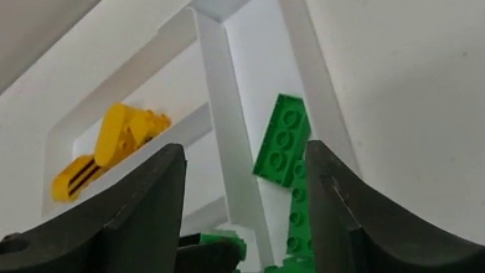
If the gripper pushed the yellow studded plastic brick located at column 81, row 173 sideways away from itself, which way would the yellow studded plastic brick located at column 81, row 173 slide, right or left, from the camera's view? left
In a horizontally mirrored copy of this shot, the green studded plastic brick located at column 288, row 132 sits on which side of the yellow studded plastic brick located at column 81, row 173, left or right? left
